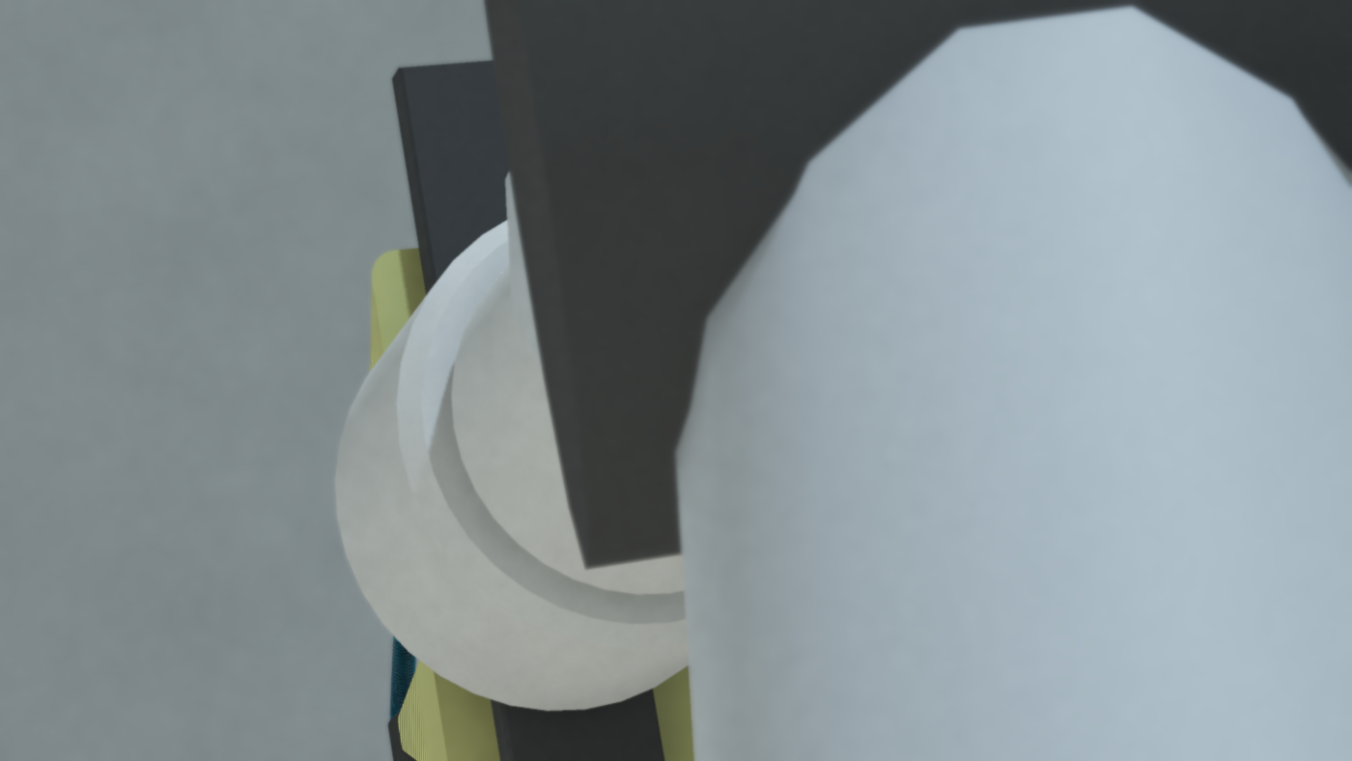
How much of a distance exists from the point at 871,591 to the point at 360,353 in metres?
1.40

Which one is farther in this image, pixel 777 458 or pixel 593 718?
pixel 593 718

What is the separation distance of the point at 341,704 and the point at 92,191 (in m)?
0.25

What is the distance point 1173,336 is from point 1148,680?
0.03 metres

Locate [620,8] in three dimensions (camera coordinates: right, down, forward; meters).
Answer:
(-0.005, -0.032, 0.357)

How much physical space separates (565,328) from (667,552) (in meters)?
0.04

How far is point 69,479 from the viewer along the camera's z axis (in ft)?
5.59

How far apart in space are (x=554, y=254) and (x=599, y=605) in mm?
171

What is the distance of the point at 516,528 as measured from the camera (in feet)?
1.71

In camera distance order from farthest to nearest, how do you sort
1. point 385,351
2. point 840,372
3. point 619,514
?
point 385,351
point 619,514
point 840,372

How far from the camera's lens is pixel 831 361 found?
0.34 metres

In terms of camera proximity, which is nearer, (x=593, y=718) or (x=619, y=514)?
(x=619, y=514)

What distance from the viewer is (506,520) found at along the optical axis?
0.52 m

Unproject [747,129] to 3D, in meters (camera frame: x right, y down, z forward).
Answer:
(0.006, -0.021, 0.359)

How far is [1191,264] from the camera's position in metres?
0.34

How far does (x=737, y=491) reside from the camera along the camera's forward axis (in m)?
0.35

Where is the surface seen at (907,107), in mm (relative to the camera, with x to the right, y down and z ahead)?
(20, -23, 357)

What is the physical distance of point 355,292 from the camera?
5.696 feet

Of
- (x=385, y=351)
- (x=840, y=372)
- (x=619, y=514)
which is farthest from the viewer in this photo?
(x=385, y=351)

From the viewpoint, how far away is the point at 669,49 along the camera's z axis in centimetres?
35.8

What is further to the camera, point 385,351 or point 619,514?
point 385,351

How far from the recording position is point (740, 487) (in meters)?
0.35

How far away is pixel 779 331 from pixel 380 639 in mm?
1335
